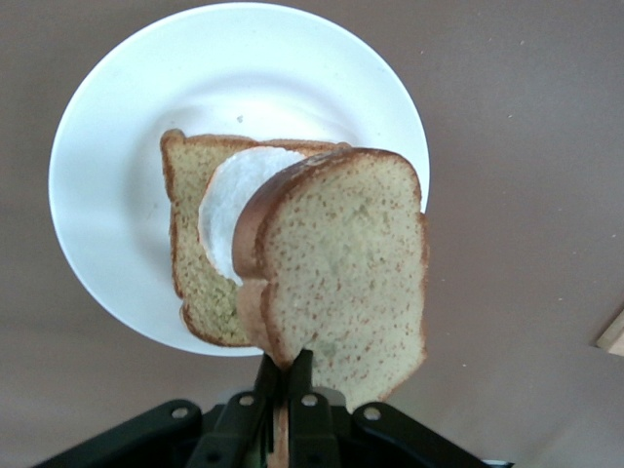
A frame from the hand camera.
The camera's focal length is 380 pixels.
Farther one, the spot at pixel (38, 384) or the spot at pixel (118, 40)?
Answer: the spot at pixel (38, 384)
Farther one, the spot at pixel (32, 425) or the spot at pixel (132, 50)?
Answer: the spot at pixel (32, 425)
